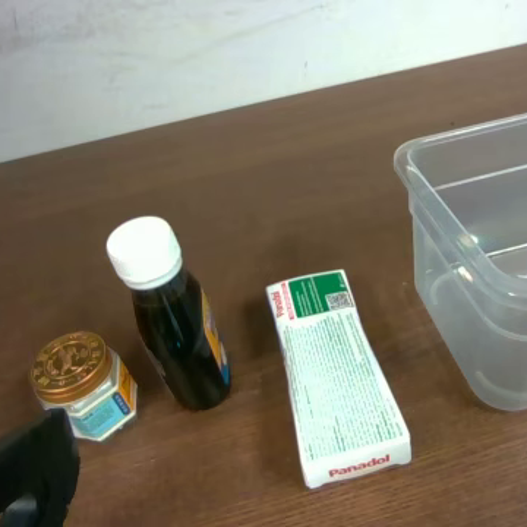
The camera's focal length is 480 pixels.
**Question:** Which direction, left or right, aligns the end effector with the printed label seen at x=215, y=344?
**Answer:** left

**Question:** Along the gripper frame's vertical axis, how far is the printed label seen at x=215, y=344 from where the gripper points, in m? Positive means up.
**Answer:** -0.080

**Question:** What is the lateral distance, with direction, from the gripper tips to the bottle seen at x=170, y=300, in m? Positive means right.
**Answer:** -0.064

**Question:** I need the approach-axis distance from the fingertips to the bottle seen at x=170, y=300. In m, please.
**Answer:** 0.120

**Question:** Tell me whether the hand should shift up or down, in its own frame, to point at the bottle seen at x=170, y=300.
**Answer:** down

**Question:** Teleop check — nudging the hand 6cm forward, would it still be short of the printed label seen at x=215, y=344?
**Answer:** Yes

